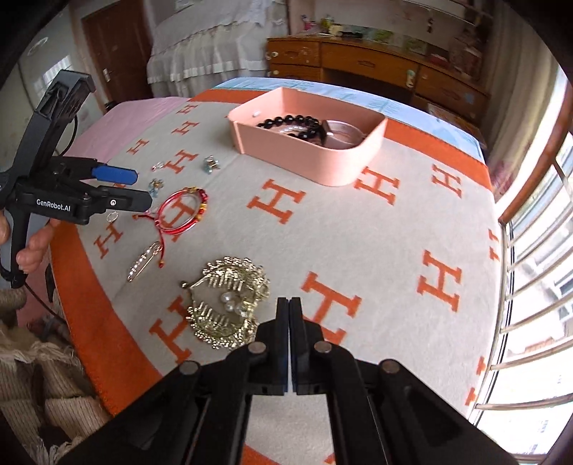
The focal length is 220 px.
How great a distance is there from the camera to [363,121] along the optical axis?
246mm

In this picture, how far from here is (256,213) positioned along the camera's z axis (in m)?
0.205

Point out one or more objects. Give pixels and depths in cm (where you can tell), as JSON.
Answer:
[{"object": "gold hair comb", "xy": [229, 300], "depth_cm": 16.1}, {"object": "red bracelet", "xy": [180, 211]}, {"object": "pink tray", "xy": [358, 161], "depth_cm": 20.0}]

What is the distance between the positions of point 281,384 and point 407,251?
156 mm

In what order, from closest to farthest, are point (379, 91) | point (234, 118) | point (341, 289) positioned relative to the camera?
point (341, 289) → point (234, 118) → point (379, 91)

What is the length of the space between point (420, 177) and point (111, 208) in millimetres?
319

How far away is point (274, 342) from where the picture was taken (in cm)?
8.6

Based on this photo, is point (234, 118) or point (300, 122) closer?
point (234, 118)

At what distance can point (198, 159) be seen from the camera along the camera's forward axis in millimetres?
266

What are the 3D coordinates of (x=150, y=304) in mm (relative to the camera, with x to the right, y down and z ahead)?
(-122, 52, 163)

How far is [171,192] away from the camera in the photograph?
0.236 meters

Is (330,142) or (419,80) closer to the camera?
(330,142)

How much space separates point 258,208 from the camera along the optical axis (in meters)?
0.209

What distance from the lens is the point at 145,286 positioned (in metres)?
0.173

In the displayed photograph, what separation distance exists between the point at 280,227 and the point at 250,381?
143 millimetres

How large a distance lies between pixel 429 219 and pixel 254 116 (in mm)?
262

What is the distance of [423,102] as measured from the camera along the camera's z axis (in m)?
0.686

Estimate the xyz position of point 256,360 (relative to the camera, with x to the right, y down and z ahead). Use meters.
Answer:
(-0.012, 0.043, 0.075)
